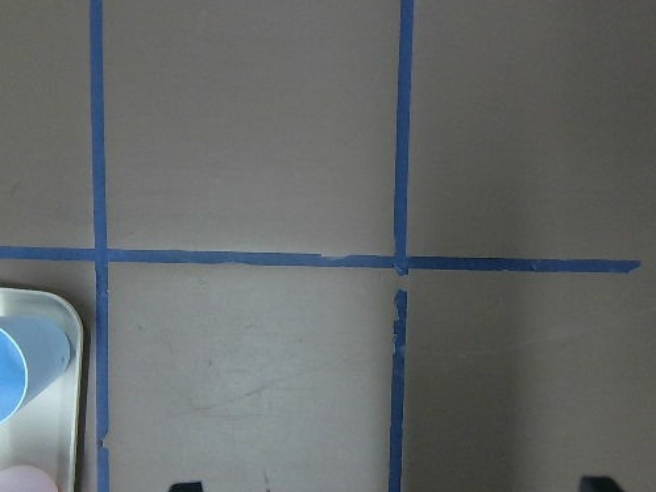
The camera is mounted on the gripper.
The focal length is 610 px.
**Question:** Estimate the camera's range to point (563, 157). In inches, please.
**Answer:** 18.5 inches

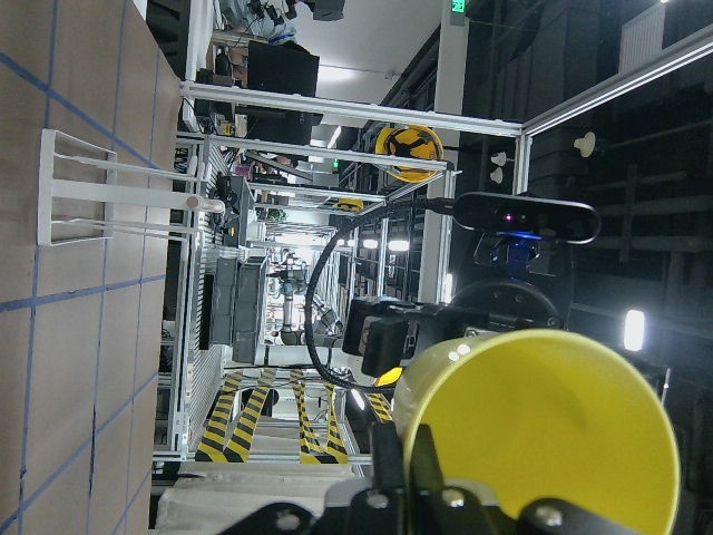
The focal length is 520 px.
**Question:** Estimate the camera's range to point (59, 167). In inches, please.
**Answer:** 24.5 inches

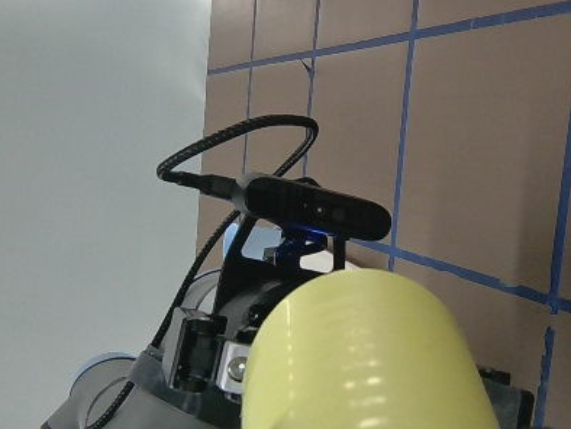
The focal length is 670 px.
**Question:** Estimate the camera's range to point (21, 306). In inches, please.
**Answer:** 55.6 inches

